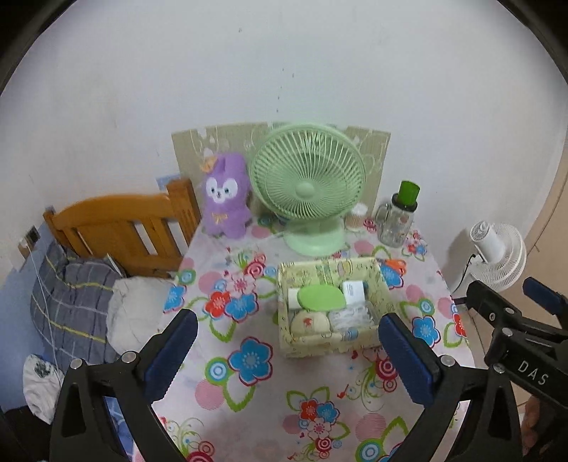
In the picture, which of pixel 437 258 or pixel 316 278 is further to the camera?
pixel 437 258

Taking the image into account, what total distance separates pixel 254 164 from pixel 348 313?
0.325m

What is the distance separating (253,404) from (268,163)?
419 millimetres

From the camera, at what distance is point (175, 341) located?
81 millimetres

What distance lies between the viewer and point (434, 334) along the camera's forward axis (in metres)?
0.377

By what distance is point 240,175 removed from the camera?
1.735ft

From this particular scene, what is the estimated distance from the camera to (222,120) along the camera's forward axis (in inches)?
18.52

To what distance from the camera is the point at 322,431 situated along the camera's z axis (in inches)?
10.41

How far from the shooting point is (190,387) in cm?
31.5

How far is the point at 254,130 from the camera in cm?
49.5

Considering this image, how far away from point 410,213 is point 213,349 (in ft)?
1.802

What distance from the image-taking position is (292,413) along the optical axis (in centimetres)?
29.1

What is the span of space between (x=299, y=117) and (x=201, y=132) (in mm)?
259

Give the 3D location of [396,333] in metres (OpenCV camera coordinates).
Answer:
(0.050, 0.038, 0.085)

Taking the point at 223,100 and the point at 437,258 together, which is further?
the point at 437,258

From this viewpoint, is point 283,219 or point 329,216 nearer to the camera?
point 329,216

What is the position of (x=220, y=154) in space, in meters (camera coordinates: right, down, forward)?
(-0.178, -0.256, 0.534)

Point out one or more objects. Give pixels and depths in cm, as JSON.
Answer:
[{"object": "yellow-green patterned cardboard box", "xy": [330, 341], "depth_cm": 30.2}, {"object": "flowered tablecloth", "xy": [249, 359], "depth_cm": 36.5}]
